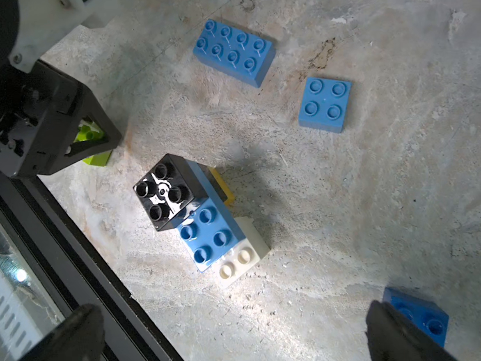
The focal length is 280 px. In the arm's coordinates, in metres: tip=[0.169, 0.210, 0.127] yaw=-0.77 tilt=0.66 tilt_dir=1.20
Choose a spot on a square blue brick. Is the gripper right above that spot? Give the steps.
Square blue brick: at (324, 104)
Spot straight below the gripper: (277, 253)
Error right in the picture ≈ 0.037 m
Error up in the picture ≈ 0.103 m
Picture right, in the arm's axes = (cos(yaw), sin(yaw)) = (cos(-0.77), sin(-0.77)) = (0.718, -0.696)
Picture up, in the arm's axes = (-sin(yaw), cos(yaw)) = (0.696, 0.718)
Move = error right × picture right + error up × picture up = 0.037 × (0.718, -0.696) + 0.103 × (0.696, 0.718) = (0.098, 0.048) m
Goal = tip + move = (0.169, 0.210) + (0.098, 0.048) = (0.267, 0.258) m
Distance to move = √(0.098² + 0.048²) = 0.109 m
Lined up (within 0.02 m)? 0.109 ≥ 0.02, so no
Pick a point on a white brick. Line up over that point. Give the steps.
White brick: at (244, 257)
Spot straight below the gripper: (277, 253)
Error right in the picture ≈ -0.020 m
Error up in the picture ≈ 0.000 m
Picture right, in the arm's axes = (cos(yaw), sin(yaw)) = (cos(-0.77), sin(-0.77)) = (0.718, -0.696)
Picture up, in the arm's axes = (-sin(yaw), cos(yaw)) = (0.696, 0.718)
Move = error right × picture right + error up × picture up = -0.020 × (0.718, -0.696) + 0.000 × (0.696, 0.718) = (-0.014, 0.014) m
Goal = tip + move = (0.169, 0.210) + (-0.014, 0.014) = (0.155, 0.224) m
Distance to move = √((-0.014)² + 0.014²) = 0.01980 m
Already lined up (within 0.02 m)? 0.01980 < 0.02, so yes
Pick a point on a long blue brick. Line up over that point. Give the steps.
Long blue brick: at (209, 234)
Spot straight below the gripper: (277, 253)
Error right in the picture ≈ -0.035 m
Error up in the picture ≈ 0.018 m
Picture right, in the arm's axes = (cos(yaw), sin(yaw)) = (cos(-0.77), sin(-0.77)) = (0.718, -0.696)
Picture up, in the arm's axes = (-sin(yaw), cos(yaw)) = (0.696, 0.718)
Move = error right × picture right + error up × picture up = -0.035 × (0.718, -0.696) + 0.018 × (0.696, 0.718) = (-0.013, 0.037) m
Goal = tip + move = (0.169, 0.210) + (-0.013, 0.037) = (0.156, 0.247) m
Distance to move = √((-0.013)² + 0.037²) = 0.039 m
Already lined up (within 0.02 m)? 0.039 ≥ 0.02, so no
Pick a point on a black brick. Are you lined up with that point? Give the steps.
Black brick: at (163, 191)
Spot straight below the gripper: (277, 253)
Error right in the picture ≈ -0.059 m
Error up in the picture ≈ 0.043 m
Picture right, in the arm's axes = (cos(yaw), sin(yaw)) = (cos(-0.77), sin(-0.77)) = (0.718, -0.696)
Picture up, in the arm's axes = (-sin(yaw), cos(yaw)) = (0.696, 0.718)
Move = error right × picture right + error up × picture up = -0.059 × (0.718, -0.696) + 0.043 × (0.696, 0.718) = (-0.012, 0.072) m
Goal = tip + move = (0.169, 0.210) + (-0.012, 0.072) = (0.157, 0.282) m
Distance to move = √((-0.012)² + 0.072²) = 0.073 m
Lined up (within 0.02 m)? 0.073 ≥ 0.02, so no
